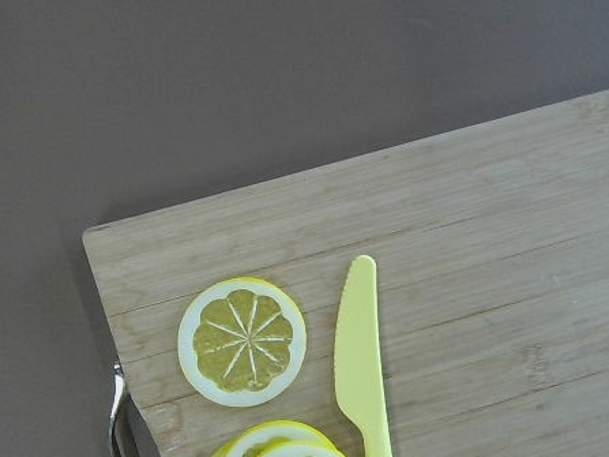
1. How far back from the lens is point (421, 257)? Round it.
around 29 cm
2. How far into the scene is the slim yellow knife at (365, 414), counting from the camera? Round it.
around 29 cm
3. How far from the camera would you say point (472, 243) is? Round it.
around 29 cm
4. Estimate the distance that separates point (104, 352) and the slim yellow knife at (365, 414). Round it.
around 13 cm
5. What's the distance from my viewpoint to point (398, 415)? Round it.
around 30 cm
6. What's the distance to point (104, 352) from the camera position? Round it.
around 30 cm
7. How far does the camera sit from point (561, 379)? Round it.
around 30 cm
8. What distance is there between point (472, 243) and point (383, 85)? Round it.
around 9 cm
